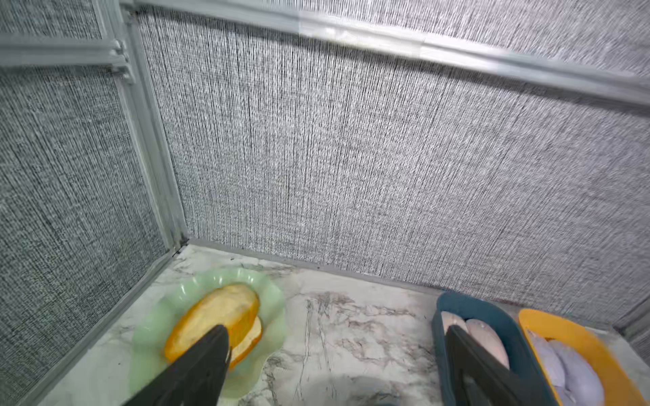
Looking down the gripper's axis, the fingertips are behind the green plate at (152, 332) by 0.174 m.
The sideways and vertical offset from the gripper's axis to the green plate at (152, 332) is 0.283 m to the left and 0.239 m down.
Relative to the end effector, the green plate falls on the left.
